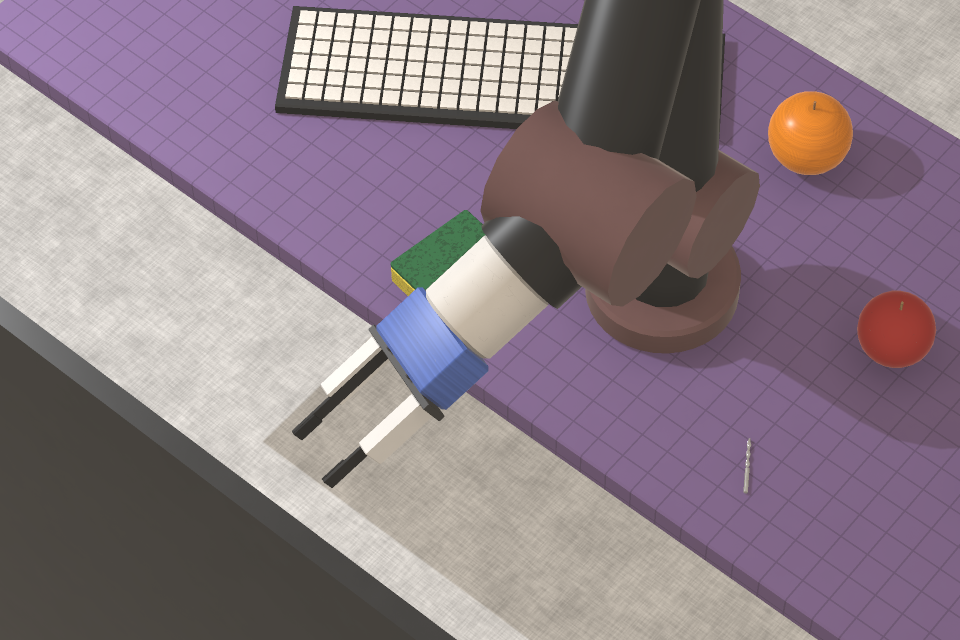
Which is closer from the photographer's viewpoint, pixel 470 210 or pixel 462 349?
pixel 462 349

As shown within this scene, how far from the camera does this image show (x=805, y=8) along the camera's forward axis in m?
3.579

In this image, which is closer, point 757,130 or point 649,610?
point 757,130

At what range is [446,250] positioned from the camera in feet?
7.825

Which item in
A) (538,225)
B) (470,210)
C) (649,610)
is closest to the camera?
(538,225)

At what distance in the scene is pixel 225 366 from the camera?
3.259 metres

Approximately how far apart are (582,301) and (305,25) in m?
0.422

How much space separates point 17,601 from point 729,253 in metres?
0.872

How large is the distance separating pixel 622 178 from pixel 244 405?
1.453m

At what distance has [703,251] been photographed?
2.235m

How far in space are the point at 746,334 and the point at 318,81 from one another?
498 millimetres

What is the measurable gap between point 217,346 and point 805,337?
1115mm

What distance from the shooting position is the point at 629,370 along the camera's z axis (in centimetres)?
234.3

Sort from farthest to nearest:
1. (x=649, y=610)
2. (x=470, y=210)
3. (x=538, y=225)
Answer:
(x=649, y=610) → (x=470, y=210) → (x=538, y=225)

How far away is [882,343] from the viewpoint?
2.297 m

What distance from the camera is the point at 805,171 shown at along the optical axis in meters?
2.434

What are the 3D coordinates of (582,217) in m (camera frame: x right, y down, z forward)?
(0.074, -0.074, 1.842)

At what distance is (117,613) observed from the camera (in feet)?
8.123

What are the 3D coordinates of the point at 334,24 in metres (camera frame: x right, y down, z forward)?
(-0.145, -0.295, 2.562)

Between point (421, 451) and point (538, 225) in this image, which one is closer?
point (538, 225)

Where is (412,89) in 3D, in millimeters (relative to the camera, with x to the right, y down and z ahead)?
(-66, -226, 2510)

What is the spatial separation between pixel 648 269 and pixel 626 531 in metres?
1.252

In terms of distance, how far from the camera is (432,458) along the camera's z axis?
3.178 metres
